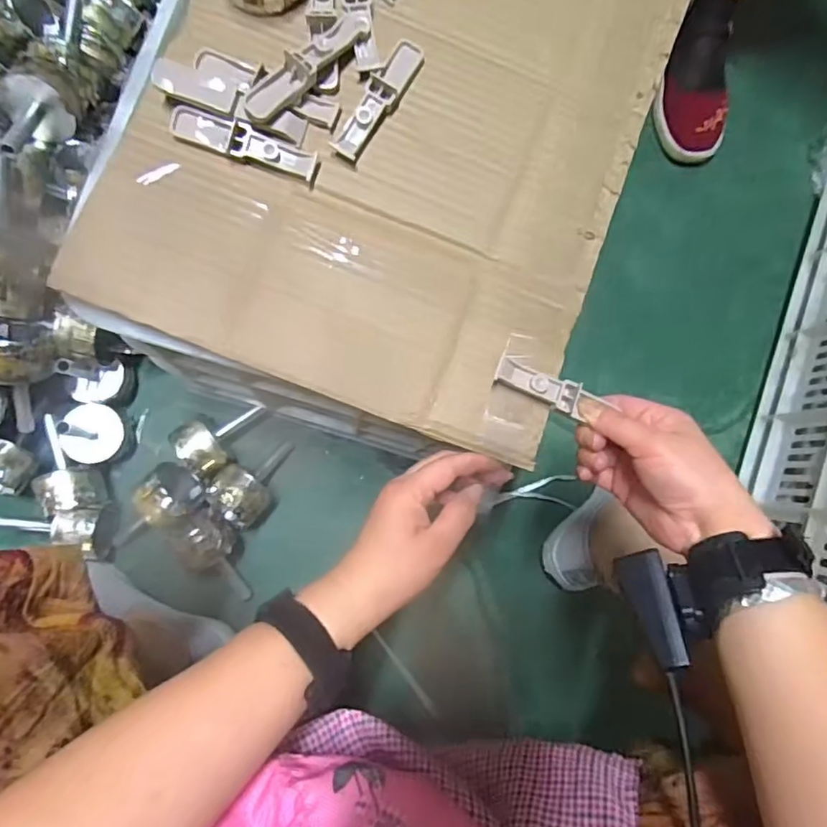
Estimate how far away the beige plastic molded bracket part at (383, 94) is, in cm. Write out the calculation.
Edges: (413, 44), (340, 158)
Actual span ~ 9.4 cm
Apparent span = sqrt((413 - 340)**2 + (158 - 44)**2) = 135 px
Focal length ~ 570 px
Depth = focal length * actual span / apparent span = 570 * 9.4 / 135 = 39.7 cm
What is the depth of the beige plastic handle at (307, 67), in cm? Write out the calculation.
Edges: (249, 120), (360, 10)
Actual span ~ 10.6 cm
Apparent span = sqrt((360 - 249)**2 + (120 - 10)**2) = 156 px
Depth = focal length * actual span / apparent span = 570 * 10.6 / 156 = 38.7 cm
